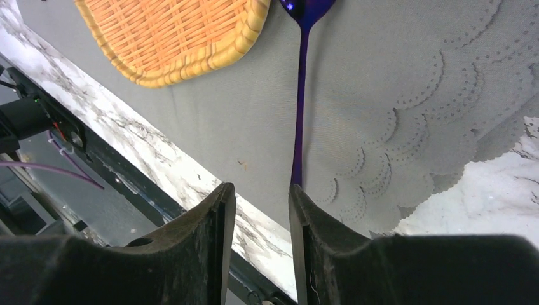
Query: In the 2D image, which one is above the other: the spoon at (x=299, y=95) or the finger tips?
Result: the spoon at (x=299, y=95)
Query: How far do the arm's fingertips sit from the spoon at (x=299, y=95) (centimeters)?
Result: 7.6 cm
